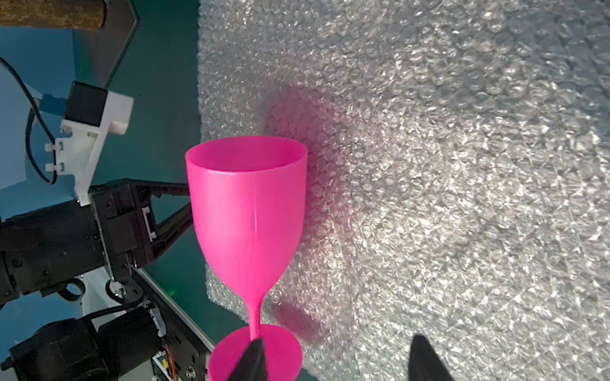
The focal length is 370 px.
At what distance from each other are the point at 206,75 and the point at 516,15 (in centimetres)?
25.6

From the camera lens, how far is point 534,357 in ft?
0.635

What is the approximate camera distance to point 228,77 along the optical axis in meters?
0.315

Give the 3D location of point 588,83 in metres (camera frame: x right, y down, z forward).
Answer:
(0.125, -0.044, 0.152)

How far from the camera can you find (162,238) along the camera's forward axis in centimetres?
31.2

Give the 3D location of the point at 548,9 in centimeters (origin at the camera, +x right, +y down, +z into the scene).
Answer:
(11.2, -7.7, 15.7)

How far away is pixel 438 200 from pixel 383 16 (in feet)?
0.347

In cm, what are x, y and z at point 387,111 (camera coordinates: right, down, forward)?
(5.1, -4.5, 22.0)

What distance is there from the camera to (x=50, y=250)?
285 millimetres

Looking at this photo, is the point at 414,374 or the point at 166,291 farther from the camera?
the point at 166,291

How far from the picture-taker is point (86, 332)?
472 millimetres

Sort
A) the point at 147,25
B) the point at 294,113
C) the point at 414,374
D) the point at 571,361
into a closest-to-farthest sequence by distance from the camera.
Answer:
the point at 414,374, the point at 571,361, the point at 294,113, the point at 147,25

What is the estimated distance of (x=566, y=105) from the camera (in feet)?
0.523

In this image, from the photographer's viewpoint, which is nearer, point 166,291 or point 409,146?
point 409,146

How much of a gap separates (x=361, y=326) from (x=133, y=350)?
13.62 inches

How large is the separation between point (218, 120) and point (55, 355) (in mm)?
318

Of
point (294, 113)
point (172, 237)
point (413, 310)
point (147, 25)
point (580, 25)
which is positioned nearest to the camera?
point (580, 25)

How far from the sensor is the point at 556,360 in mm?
186

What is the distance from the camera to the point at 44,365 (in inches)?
16.79

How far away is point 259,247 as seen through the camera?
0.764ft

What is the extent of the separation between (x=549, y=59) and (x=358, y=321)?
0.197 metres

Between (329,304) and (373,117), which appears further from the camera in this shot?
(329,304)
